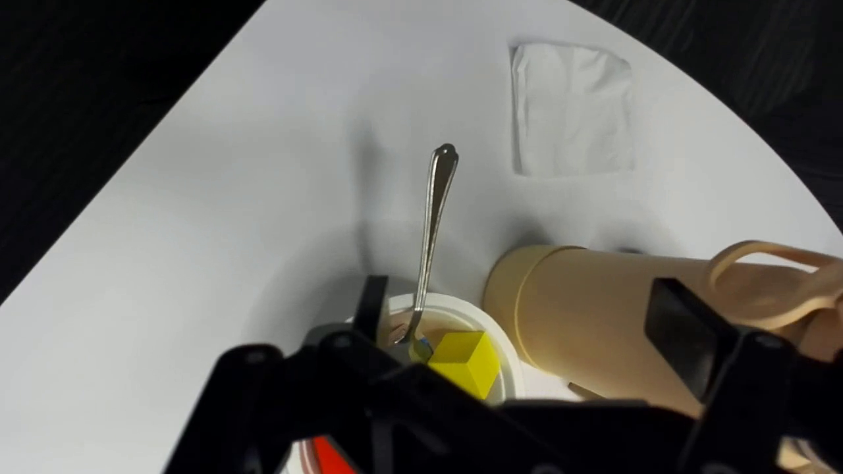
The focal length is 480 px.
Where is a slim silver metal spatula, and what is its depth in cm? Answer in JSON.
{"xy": [430, 231], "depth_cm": 27.7}
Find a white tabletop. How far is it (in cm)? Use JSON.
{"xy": [198, 198], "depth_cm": 29.3}
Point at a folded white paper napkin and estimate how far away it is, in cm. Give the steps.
Pixel: (573, 108)
Endpoints: (570, 43), (573, 176)
Apparent size = sqrt((573 - 570)^2 + (176 - 43)^2) = 133 px
True size: about 10.5 cm
Depth = focal length * true size / apparent size = 480 * 10.5 / 133 = 37.9 cm
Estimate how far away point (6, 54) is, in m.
0.83
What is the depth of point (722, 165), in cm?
47.4
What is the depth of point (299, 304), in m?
0.32
